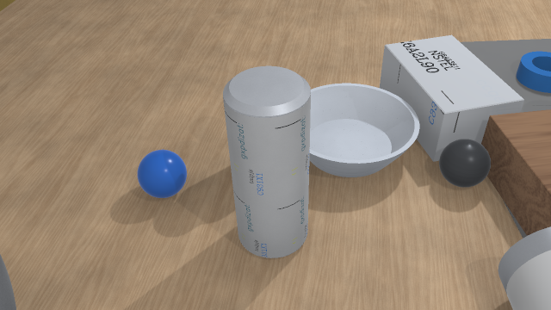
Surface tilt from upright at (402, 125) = 30°
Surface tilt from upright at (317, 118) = 33°
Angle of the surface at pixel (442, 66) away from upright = 90°
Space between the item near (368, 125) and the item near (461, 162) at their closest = 0.024 m
